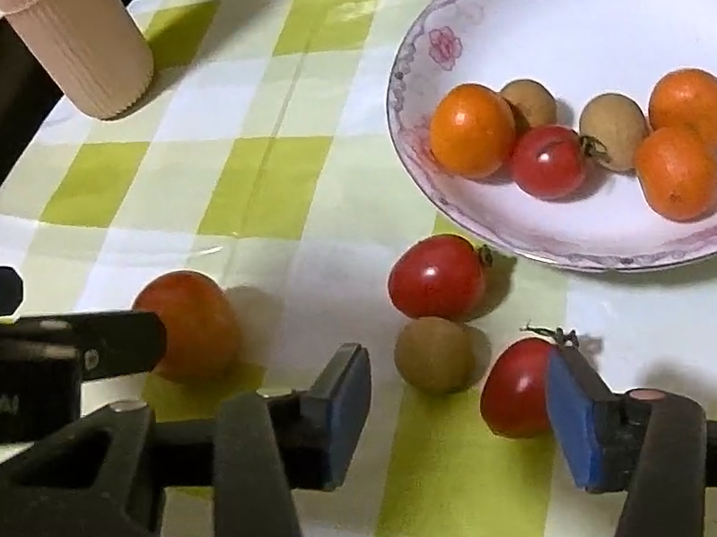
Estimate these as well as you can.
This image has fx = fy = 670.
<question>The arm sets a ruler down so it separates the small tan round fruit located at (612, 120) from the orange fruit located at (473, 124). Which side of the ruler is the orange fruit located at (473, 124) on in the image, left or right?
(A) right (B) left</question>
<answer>B</answer>
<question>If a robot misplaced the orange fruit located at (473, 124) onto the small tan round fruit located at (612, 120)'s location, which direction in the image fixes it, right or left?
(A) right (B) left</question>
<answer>B</answer>
